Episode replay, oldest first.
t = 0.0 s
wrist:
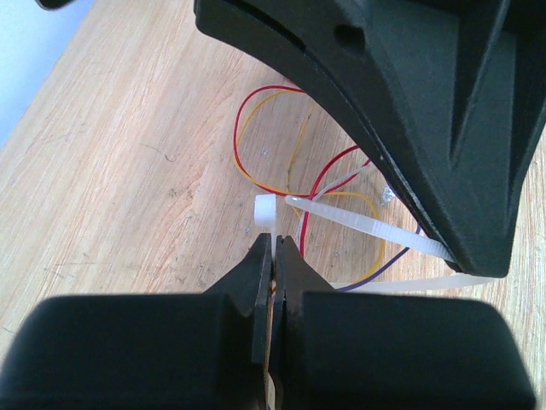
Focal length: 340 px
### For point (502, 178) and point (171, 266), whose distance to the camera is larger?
Point (171, 266)

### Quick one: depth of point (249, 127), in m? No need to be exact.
About 0.30 m

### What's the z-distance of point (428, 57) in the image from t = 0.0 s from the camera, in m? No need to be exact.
About 0.07 m

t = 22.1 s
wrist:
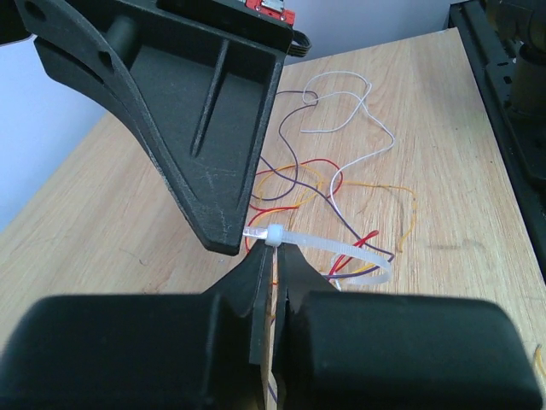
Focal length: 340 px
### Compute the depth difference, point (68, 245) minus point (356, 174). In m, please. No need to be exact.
About 0.09 m

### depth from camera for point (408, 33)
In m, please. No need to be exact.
About 0.59 m

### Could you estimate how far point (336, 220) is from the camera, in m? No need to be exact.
About 0.33 m

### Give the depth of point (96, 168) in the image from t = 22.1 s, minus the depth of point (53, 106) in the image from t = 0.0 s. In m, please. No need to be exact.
0.11 m

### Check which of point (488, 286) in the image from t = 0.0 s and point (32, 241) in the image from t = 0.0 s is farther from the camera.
Point (32, 241) in the image from t = 0.0 s

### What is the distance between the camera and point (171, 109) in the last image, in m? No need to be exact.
About 0.13 m

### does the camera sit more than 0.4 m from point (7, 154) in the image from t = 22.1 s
Yep

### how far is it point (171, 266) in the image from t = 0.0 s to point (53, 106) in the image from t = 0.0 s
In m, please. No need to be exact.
About 0.35 m

